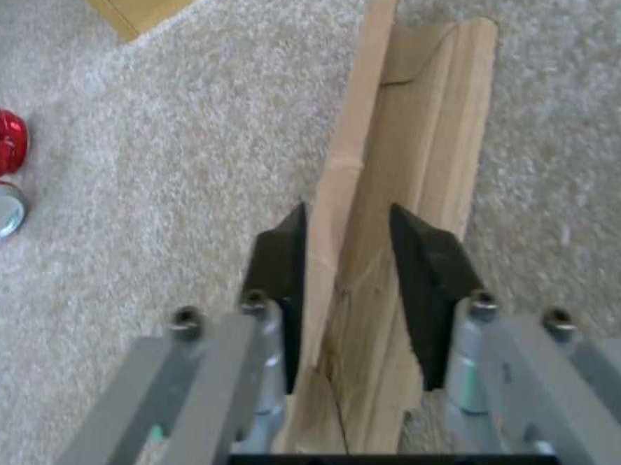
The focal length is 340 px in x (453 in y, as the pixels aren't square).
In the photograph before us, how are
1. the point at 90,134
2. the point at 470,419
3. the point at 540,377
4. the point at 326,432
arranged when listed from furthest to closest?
the point at 90,134, the point at 326,432, the point at 470,419, the point at 540,377

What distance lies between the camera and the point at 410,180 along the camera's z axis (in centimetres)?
18.9

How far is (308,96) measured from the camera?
9.72 inches

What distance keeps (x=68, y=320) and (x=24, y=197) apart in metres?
0.133

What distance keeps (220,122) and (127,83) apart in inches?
5.49

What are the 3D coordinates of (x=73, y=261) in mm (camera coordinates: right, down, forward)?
(-217, 20, 315)

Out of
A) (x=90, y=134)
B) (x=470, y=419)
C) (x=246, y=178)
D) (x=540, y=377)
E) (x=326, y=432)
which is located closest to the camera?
(x=540, y=377)

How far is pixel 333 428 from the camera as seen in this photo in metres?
0.177

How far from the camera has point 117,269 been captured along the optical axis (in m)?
0.288

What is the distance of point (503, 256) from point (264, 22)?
0.229 metres

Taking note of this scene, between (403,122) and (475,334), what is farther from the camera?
(403,122)

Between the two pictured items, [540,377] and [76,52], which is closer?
[540,377]

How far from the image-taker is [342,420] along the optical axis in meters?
0.176

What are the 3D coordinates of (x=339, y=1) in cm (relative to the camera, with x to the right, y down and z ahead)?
(2.2, -13.2, 25.6)

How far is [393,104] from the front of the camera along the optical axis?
207 millimetres

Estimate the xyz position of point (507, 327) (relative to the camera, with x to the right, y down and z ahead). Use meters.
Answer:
(0.043, 0.015, 0.071)

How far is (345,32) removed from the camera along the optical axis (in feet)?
0.809

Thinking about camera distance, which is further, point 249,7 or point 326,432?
point 249,7

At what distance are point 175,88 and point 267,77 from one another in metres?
0.101

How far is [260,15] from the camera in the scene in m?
0.289

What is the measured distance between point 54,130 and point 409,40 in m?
0.388

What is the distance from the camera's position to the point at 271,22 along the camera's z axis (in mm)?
282

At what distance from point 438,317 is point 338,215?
0.066m
